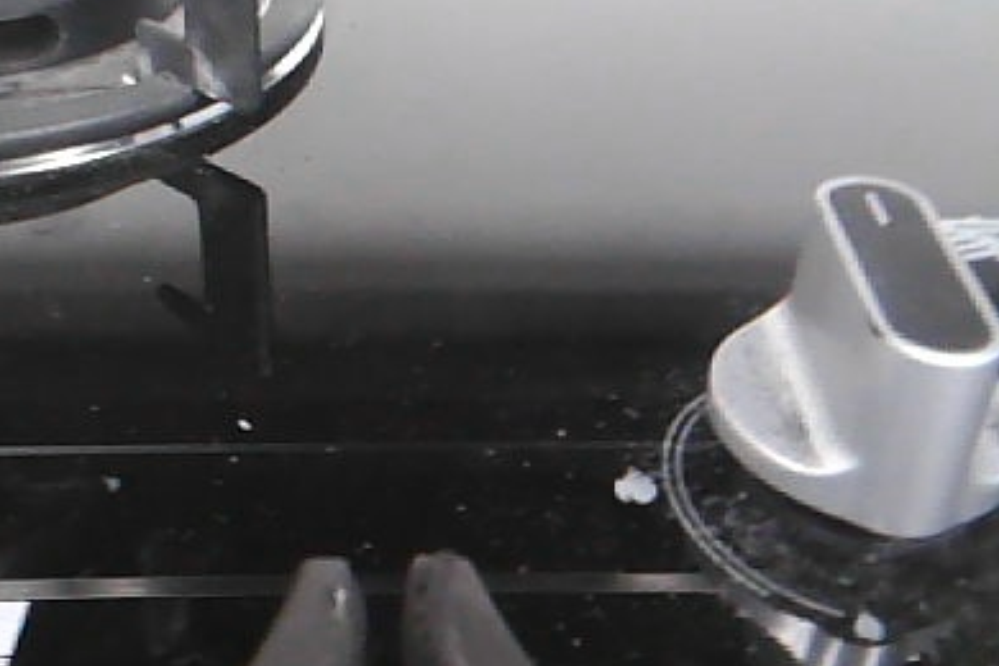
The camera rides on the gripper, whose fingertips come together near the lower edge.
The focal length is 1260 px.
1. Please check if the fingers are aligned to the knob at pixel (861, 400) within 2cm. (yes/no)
no
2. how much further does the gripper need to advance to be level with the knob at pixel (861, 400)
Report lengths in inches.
Roughly 2in ahead of the tips.
